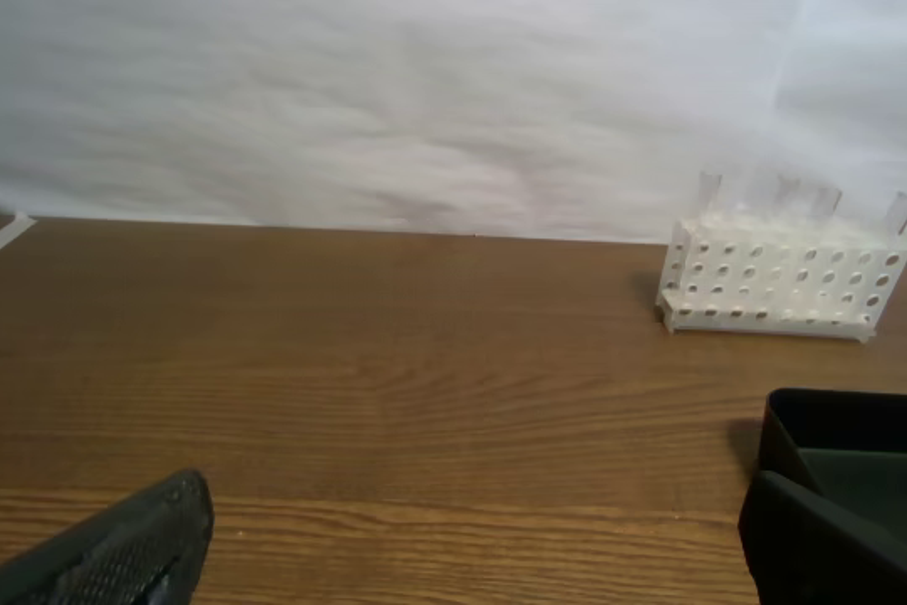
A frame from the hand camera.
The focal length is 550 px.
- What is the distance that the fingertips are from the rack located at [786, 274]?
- ~16.9 in
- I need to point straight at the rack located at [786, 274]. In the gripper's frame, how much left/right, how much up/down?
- right: 9.6 in, down: 3.9 in
